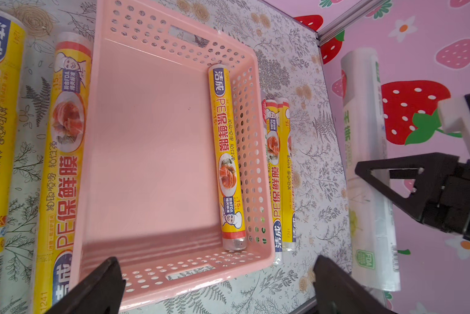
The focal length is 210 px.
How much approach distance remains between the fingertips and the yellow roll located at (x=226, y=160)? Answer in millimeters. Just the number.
238

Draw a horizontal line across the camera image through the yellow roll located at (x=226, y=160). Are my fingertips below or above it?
below

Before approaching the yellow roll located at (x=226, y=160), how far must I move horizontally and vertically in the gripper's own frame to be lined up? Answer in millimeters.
right 7, then down 89

